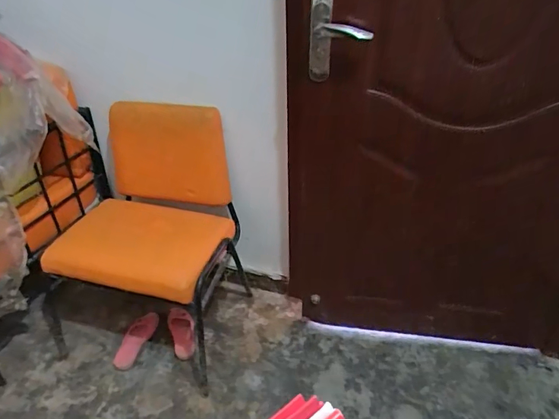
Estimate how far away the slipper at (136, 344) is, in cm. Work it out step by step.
Opposite edges: (153, 312), (116, 368)
Real size parallel to the image plane ≈ 22.9 cm
Size in pixels = √((153 - 116)² + (368 - 312)²) = 67 px
Focal length ≈ 430 px
Depth = focal length × real size / size in pixels = 430 × 22.9 / 67 = 147.0 cm
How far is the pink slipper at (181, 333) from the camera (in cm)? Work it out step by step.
Opposite edges: (175, 307), (188, 359)
Real size parallel to the image plane ≈ 18.4 cm
Size in pixels = √((188 - 175)² + (359 - 307)²) = 54 px
Depth = focal length × real size / size in pixels = 430 × 18.4 / 54 = 146.5 cm
